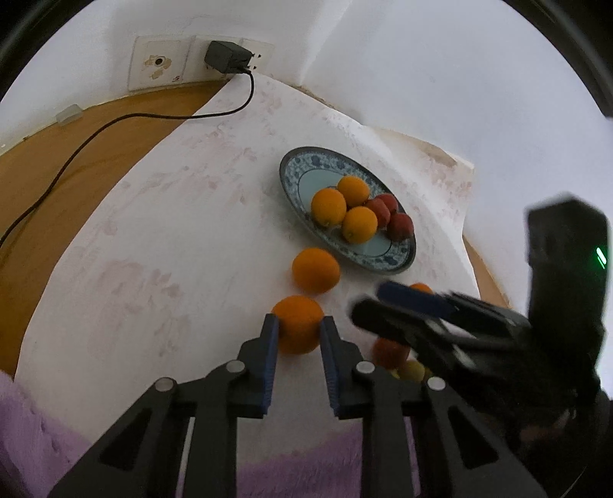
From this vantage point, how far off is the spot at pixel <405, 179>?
0.414 m or so.
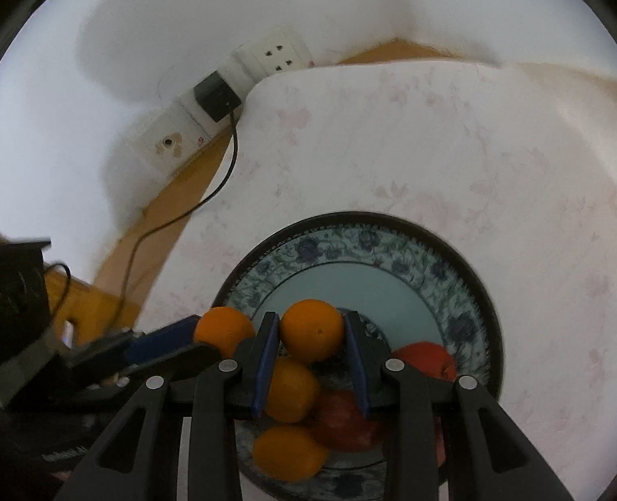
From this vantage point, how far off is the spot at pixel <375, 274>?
0.135 m or so.
